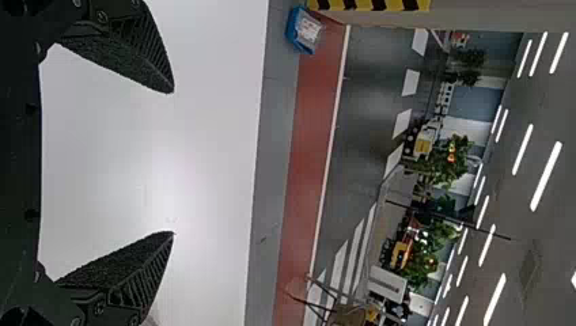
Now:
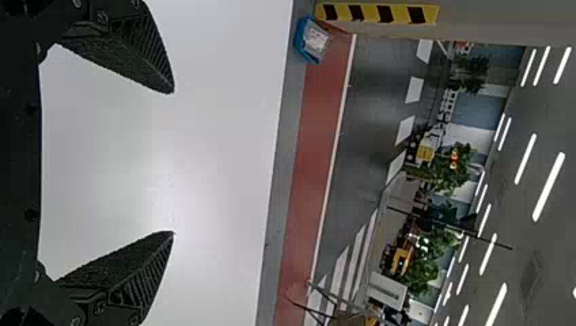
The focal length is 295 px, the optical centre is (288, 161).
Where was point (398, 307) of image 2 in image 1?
[399, 300]
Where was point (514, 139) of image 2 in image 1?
[511, 130]
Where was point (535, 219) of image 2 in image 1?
[534, 208]
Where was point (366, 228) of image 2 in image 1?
[364, 223]
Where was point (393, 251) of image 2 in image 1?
[392, 245]
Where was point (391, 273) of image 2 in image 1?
[391, 267]
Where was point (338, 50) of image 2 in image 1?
[332, 42]
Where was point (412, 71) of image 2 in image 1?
[407, 63]
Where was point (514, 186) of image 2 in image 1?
[511, 177]
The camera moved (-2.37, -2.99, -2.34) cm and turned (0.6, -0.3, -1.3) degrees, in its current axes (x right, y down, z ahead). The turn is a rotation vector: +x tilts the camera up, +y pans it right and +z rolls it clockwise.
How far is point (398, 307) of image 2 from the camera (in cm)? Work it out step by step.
Same point in image 1: (399, 300)
Lens distortion: small
Corrected for the turn = (399, 300) rotated by (-0.6, 0.3, 1.3) degrees = (398, 307)
Shift in x = 398 - 398 = 0 px, too small to triangulate
Depth ≈ 670.6 cm
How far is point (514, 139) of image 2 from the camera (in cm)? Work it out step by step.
Same point in image 1: (511, 130)
Lens distortion: small
Corrected for the turn = (511, 130) rotated by (-0.6, 0.3, 1.3) degrees = (514, 138)
Shift in y = 138 - 139 = -1 px, too small to triangulate
Depth ≈ 870.8 cm
